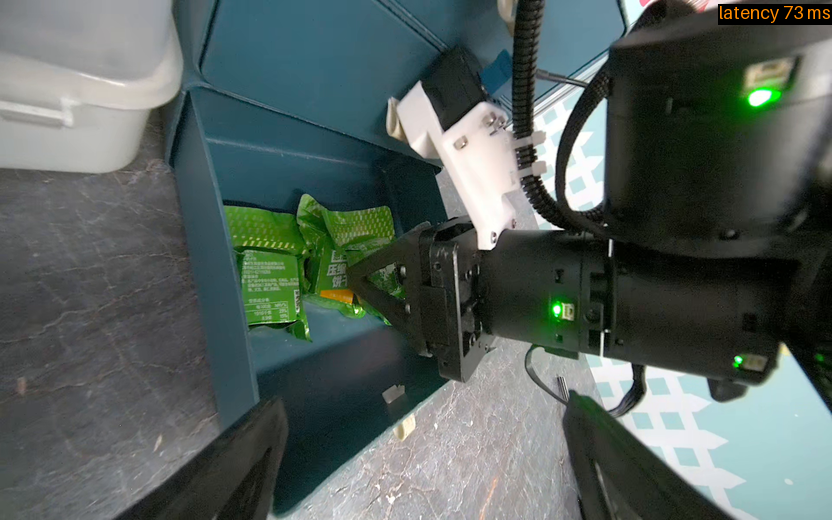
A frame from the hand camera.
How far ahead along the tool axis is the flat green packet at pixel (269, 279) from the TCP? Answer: 0.09 m.
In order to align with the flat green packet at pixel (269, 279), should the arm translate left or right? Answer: Left.
